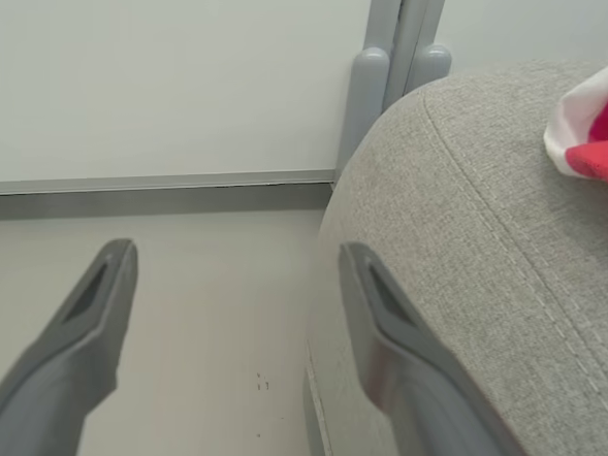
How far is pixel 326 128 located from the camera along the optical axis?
0.610 metres

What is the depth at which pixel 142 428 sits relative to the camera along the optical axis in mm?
453

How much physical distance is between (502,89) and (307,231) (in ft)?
1.358

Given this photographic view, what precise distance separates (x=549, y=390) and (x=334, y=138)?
1.565 ft

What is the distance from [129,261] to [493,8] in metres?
0.560

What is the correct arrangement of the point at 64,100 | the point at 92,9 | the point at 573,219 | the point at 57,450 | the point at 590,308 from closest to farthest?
the point at 57,450
the point at 590,308
the point at 573,219
the point at 92,9
the point at 64,100

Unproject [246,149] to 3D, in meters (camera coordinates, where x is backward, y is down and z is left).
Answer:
(-0.608, -0.095, 0.070)

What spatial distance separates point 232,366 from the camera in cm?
51.2

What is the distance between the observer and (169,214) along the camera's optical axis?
66.8 centimetres

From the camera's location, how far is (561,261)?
19.5 centimetres

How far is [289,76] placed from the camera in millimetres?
556

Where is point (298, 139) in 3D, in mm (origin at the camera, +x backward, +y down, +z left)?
(-614, -106, 7)

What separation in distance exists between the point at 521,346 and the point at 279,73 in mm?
432

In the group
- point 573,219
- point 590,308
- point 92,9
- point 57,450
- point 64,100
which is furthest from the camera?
point 64,100

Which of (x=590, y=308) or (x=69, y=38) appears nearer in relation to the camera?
(x=590, y=308)

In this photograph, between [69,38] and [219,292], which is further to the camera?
[219,292]

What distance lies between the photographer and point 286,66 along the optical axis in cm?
54.9

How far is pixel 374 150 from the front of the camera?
1.011 feet

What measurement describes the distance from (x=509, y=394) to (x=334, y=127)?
1.524ft

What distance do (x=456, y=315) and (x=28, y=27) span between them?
0.478 m

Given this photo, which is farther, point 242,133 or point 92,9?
point 242,133

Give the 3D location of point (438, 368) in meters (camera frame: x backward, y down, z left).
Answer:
(-0.082, 0.021, -0.020)

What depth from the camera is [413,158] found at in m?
0.271
